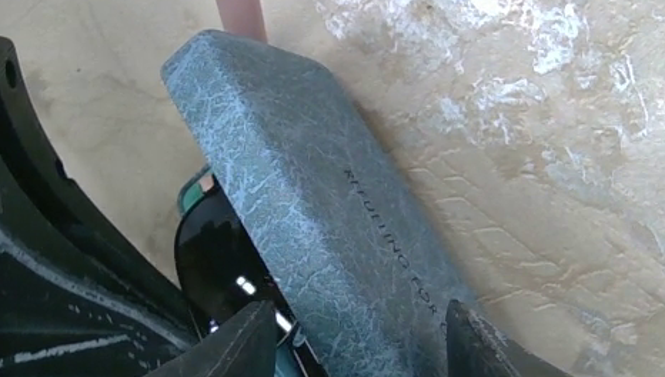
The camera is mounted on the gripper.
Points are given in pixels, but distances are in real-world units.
Now find how far the spot at pixel (x=381, y=167) is from the spot at pixel (x=210, y=310). About 0.070 meters
Which of the spot at pixel (x=508, y=50) and the spot at pixel (x=154, y=49) is at the front, depth-wise? The spot at pixel (x=508, y=50)
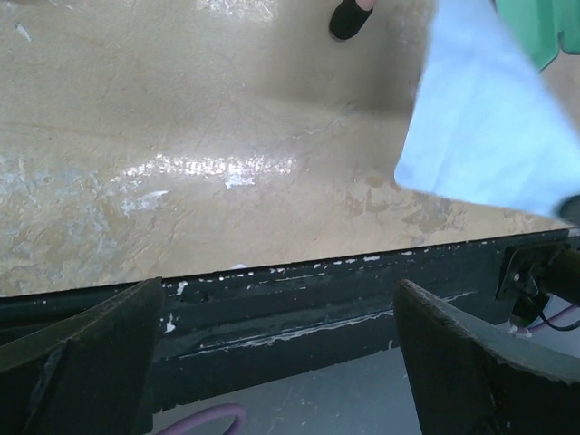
Now find how far the spot at pixel (x=95, y=82) is from the spot at pixel (x=478, y=352). About 0.216 meters
Which of the spot at pixel (x=64, y=249) and the spot at pixel (x=478, y=352) is at the front, depth-wise? The spot at pixel (x=478, y=352)
